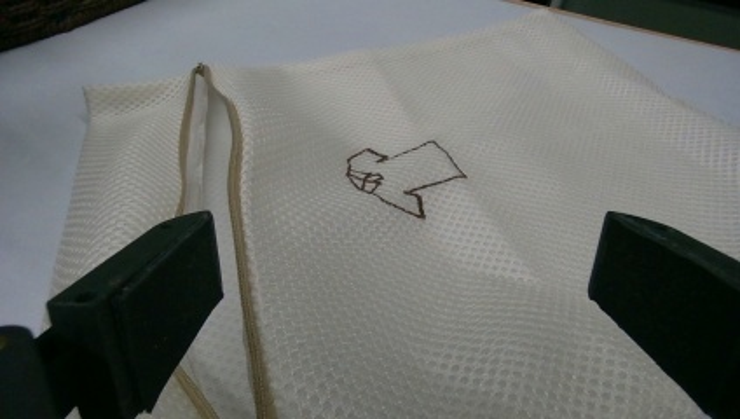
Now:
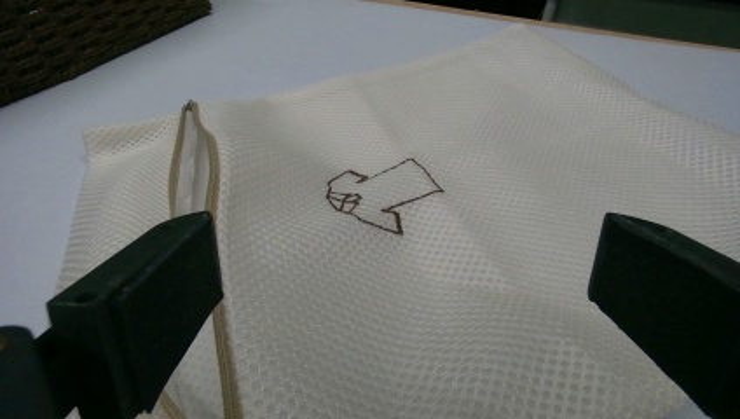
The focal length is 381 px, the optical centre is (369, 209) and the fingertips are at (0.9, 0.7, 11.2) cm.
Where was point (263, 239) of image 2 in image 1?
[287, 214]
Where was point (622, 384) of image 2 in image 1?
[655, 384]
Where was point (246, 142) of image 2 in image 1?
[266, 111]
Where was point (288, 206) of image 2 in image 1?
[310, 182]
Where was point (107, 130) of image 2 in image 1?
[110, 88]
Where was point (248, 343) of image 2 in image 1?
[276, 323]
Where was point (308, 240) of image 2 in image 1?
[331, 218]
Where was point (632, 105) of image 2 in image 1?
[656, 102]
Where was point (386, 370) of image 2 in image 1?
[414, 358]
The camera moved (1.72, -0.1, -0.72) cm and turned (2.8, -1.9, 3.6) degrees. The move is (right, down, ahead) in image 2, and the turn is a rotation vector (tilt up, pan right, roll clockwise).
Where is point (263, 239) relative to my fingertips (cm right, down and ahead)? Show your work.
In image 1: (287, 214)
Lens distortion: small
With the camera's turn undone = (287, 214) rotated by (-2.8, 1.9, -3.6) degrees = (301, 237)
Parallax in x = 301 - 263 = 38 px
Pixels from centre = 301 - 369 = -68 px
Depth = (focal length * move right - pixels from centre * move ahead) / parallax = (381 * 1.72 - (-68) * (-0.72)) / 38 = (655.32 - 48.96) / 38 = 606.36 / 38 = 16.0 cm
Right of the camera = (x - centre x) * depth / focal length = (263 - 369) * 16.0 / 381 = -4.5 cm
Down from the camera = (y - centre y) * depth / focal length = (239 - 209) * 16.0 / 381 = 1.3 cm
From the fingertips = (right, down, depth) - fingertips = (-4.5, 1.3, 16.0) - (0.9, 0.7, 11.2) = (-5.4, 0.6, 4.8) cm
Would the fingertips close on that exact spot? no
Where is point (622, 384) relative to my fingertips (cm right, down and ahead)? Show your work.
In image 1: (655, 384)
Lens distortion: small
With the camera's turn undone = (655, 384) rotated by (-2.8, 1.9, -3.6) degrees = (694, 392)
Parallax in x = 694 - 622 = 72 px
Pixels from centre = 694 - 369 = 325 px
Depth = (focal length * move right - pixels from centre * move ahead) / parallax = (381 * 1.72 - 325 * (-0.72)) / 72 = (655.32 - (-234)) / 72 = 889.32 / 72 = 12.4 cm
Right of the camera: about 8.4 cm
Down from the camera: about 5.8 cm
From the fingertips = (right, down, depth) - fingertips = (8.4, 5.8, 12.4) - (0.9, 0.7, 11.2) = (7.5, 5.1, 1.2) cm
Would the fingertips close on that exact spot? no
